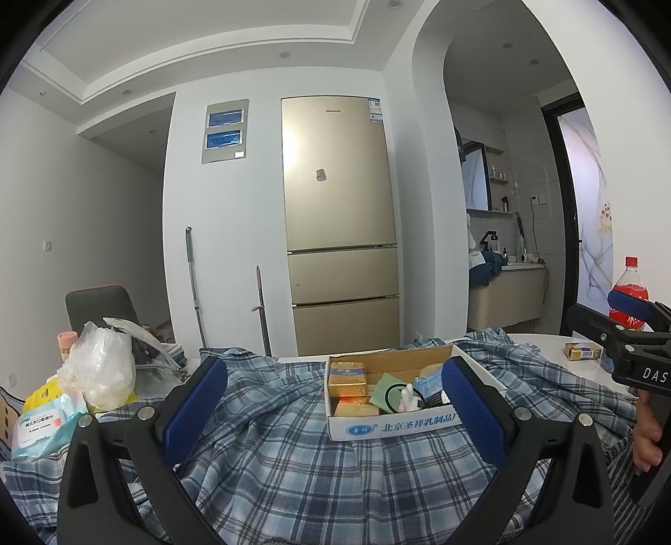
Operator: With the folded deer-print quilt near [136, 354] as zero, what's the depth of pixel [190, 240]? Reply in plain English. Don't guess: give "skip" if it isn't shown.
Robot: skip
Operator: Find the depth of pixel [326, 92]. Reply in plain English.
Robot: About 1.56 m.
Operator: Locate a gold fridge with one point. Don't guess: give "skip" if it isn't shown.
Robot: [340, 226]
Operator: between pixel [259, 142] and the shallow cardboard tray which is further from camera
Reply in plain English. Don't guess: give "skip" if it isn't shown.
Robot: Pixel [259, 142] is further away.
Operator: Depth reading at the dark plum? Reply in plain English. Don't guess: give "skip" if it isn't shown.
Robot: skip
